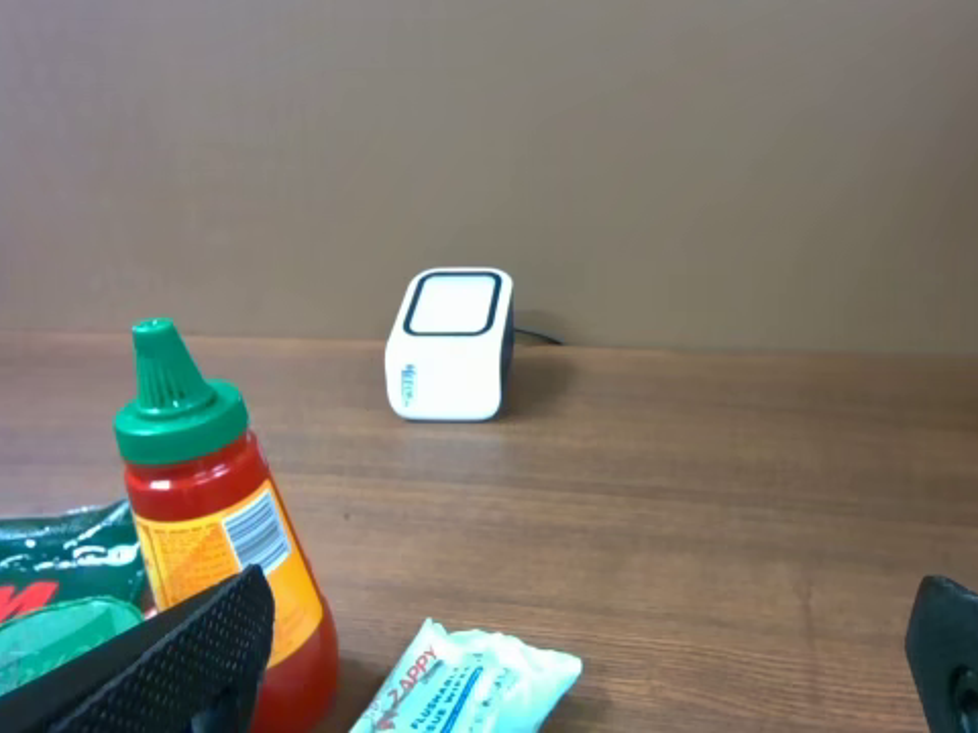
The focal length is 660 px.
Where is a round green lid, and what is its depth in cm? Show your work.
Position in the image: (182, 418)
Edges: (181, 341), (181, 461)
Size in the image = 461 − 341 = 120 px
Actual size ≈ 4.1 cm
Distance = focal length × actual size / size in the image = 660 × 4.1 / 120 = 22.5 cm
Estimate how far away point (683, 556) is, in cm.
37.4
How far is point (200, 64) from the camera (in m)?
0.573
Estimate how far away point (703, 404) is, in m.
0.537
